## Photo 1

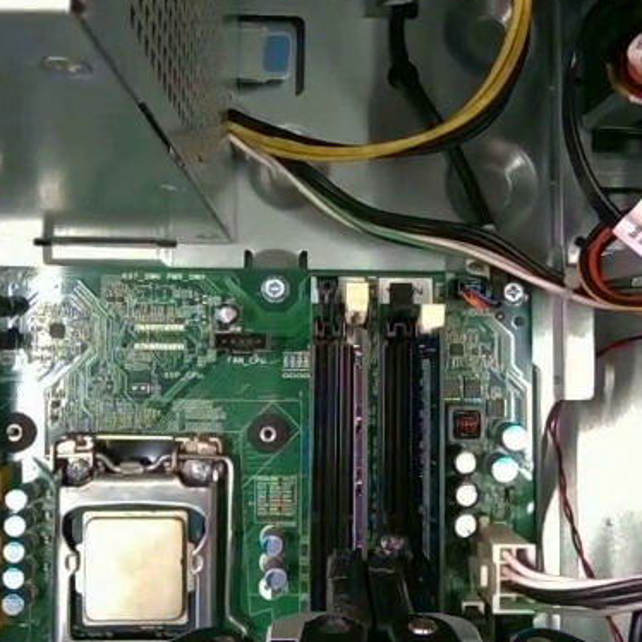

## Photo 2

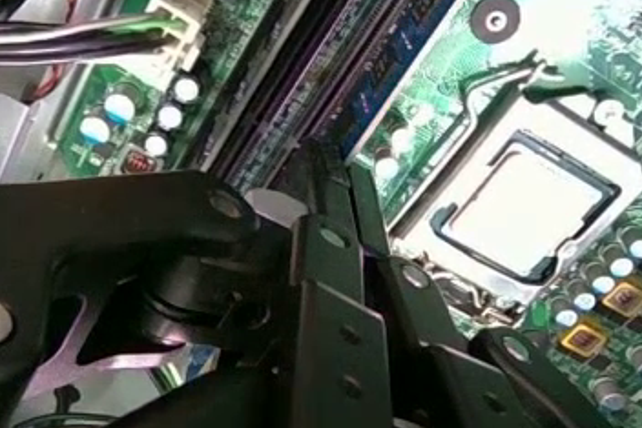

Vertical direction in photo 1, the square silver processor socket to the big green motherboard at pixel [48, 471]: up.
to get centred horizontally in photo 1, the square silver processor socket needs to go right.
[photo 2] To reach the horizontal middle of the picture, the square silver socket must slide left.
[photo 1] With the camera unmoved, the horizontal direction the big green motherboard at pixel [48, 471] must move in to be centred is right.
